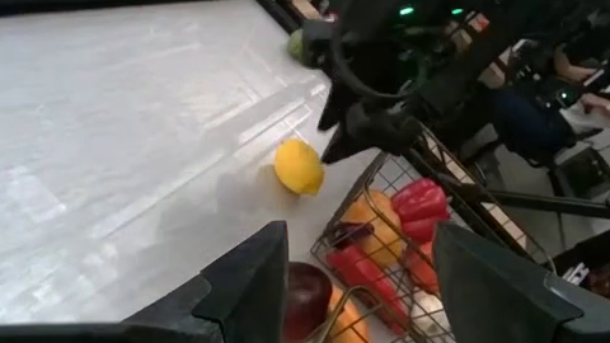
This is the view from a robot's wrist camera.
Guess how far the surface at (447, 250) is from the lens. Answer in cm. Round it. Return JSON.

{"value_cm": 9}

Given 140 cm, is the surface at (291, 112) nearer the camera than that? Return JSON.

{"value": true}

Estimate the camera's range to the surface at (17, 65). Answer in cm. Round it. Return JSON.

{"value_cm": 37}

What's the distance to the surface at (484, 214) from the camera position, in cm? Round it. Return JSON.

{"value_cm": 75}

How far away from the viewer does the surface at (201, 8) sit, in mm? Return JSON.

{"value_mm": 615}

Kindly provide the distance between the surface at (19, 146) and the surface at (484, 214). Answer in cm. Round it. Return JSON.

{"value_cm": 71}

